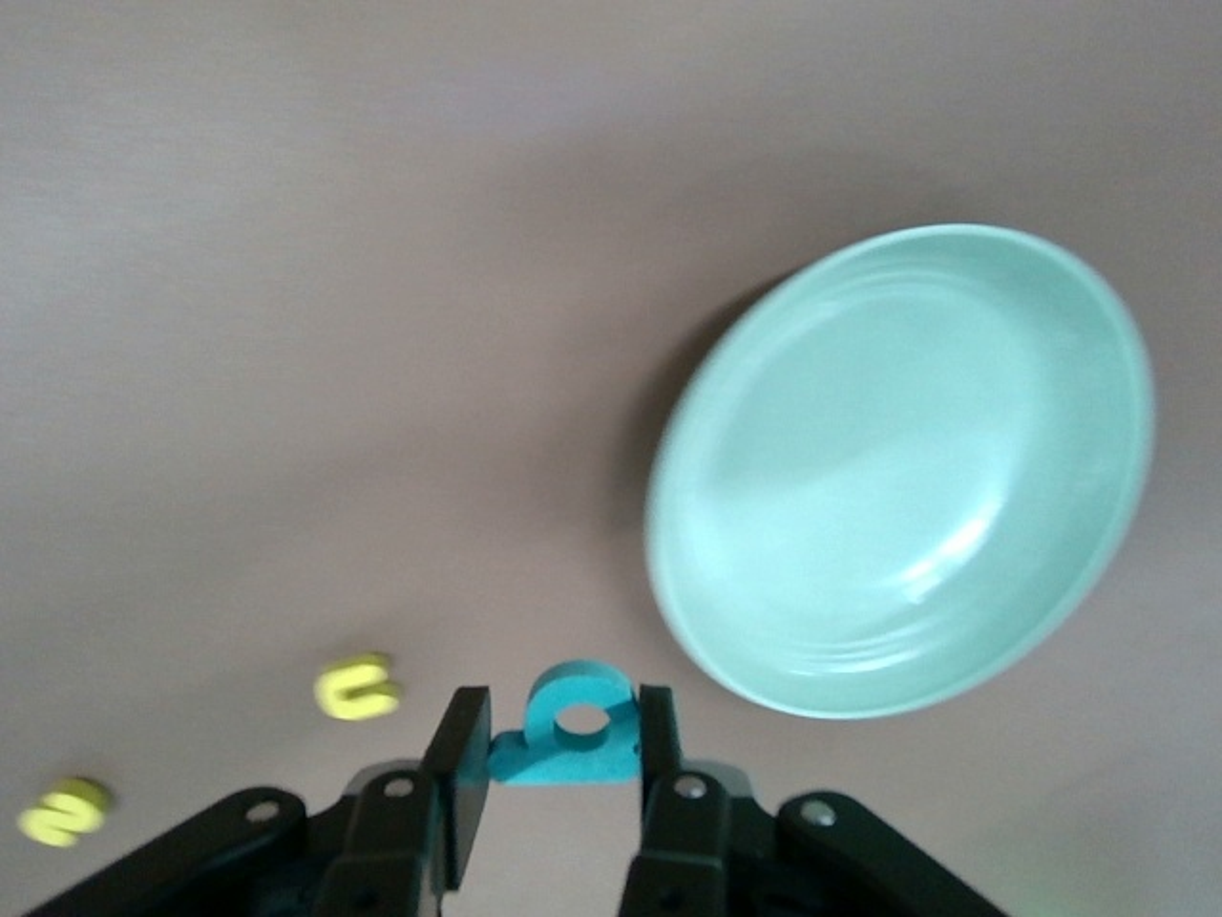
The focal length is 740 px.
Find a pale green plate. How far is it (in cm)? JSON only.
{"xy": [898, 482], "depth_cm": 29.6}
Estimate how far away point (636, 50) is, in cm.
22.5
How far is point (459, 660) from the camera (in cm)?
29.1
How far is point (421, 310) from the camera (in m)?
0.24
